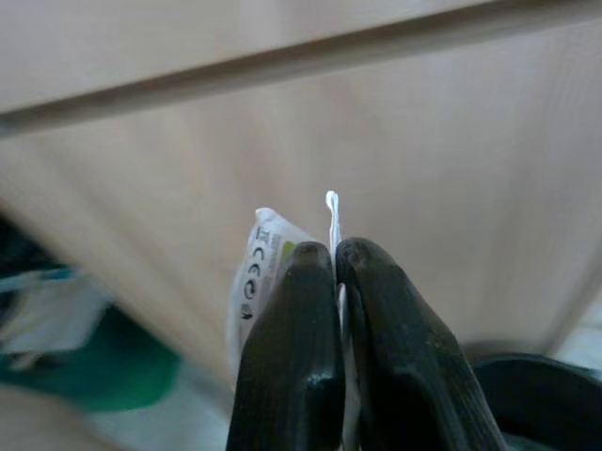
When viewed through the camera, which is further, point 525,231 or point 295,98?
point 525,231

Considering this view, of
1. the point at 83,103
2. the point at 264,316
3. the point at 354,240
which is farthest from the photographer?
the point at 83,103

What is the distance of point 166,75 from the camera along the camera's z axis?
0.826 ft

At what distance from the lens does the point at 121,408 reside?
0.84m

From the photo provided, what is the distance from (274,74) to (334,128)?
0.194 ft

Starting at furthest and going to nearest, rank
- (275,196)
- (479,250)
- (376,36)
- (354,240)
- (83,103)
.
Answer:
1. (479,250)
2. (275,196)
3. (83,103)
4. (376,36)
5. (354,240)

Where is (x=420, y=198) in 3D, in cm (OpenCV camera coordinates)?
(10.3, -2.1, 33.4)

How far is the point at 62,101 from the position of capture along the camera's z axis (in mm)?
269

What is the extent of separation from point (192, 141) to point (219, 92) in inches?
1.99

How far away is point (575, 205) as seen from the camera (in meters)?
0.34

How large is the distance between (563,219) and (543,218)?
2.0 centimetres

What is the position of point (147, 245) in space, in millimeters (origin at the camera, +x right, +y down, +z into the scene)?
(-167, 25, 400)

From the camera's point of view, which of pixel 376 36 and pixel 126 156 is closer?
pixel 376 36

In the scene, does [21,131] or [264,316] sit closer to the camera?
[264,316]

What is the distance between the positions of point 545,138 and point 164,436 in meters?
0.92

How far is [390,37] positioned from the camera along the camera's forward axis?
230 mm

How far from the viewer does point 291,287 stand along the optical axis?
0.07 meters

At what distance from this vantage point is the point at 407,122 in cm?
27.5

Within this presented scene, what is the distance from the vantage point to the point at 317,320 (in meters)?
0.06

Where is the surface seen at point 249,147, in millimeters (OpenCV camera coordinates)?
(-43, -59, 297)

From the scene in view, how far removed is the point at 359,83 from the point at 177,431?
0.87m

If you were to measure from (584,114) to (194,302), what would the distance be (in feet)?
1.48

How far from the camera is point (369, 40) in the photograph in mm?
232
